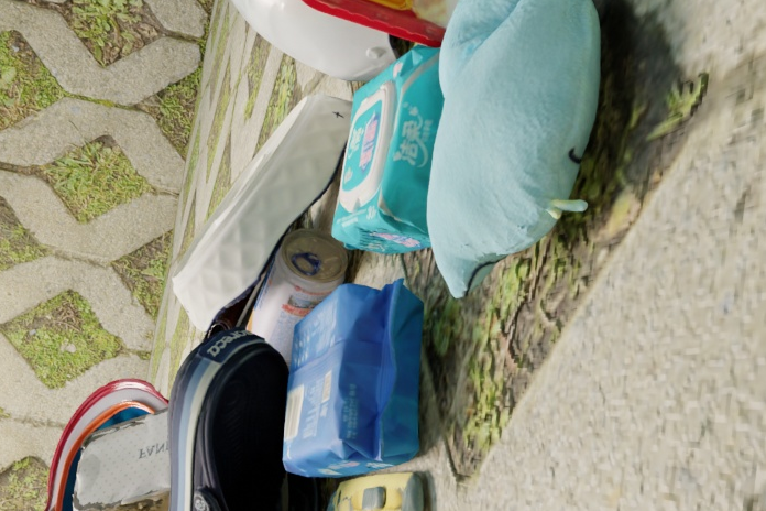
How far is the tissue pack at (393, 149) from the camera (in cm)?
54.3
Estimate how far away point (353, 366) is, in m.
0.523
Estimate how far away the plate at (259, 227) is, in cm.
75.1
